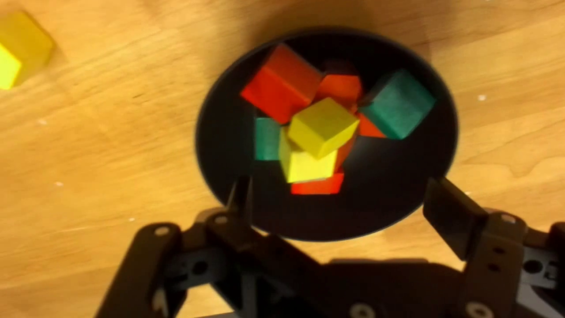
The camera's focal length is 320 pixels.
<question>Which of the smaller yellow block at (305,168) or the green block at (397,105) would a wiper moving upward from the image's bottom border reach sooner?</question>
<answer>the smaller yellow block</answer>
<question>Which direction, right or left, must x grow across the image so that the green block at (397,105) gets a larger x than the smaller yellow block at (305,168)?</question>
<answer>right</answer>
<question>Which would be the incorrect pick if the instruction was 'take the one on the left in this view', the green block at (397,105) or the smaller yellow block at (305,168)?</question>
<answer>the green block</answer>
